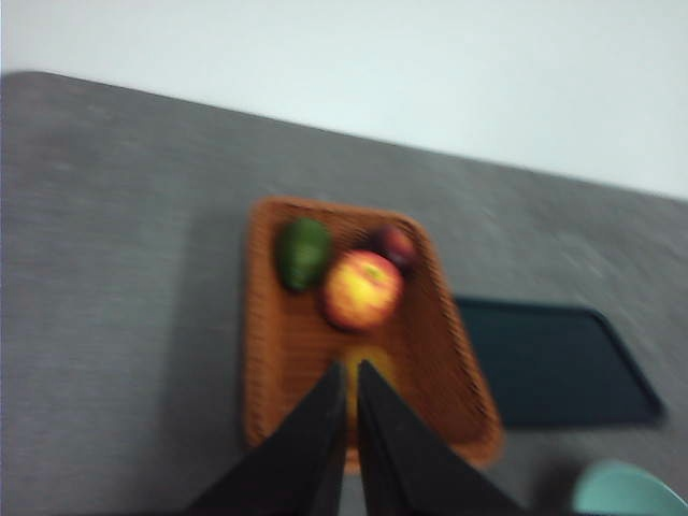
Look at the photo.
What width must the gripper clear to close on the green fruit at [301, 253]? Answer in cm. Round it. 5
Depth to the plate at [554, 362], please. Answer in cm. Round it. 54
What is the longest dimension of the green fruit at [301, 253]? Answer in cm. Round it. 7
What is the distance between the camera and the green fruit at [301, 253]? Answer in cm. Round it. 46
